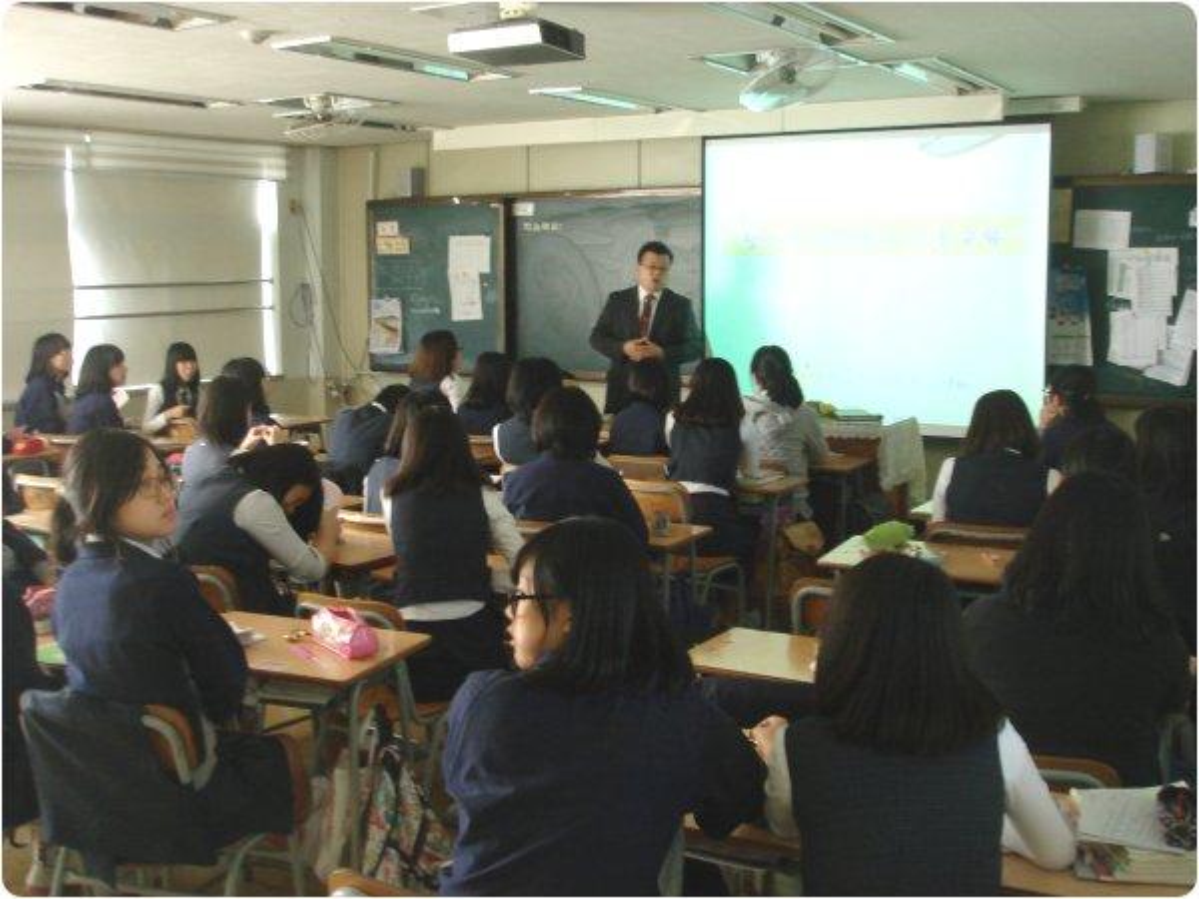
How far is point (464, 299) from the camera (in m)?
9.430
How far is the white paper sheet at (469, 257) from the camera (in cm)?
935.9
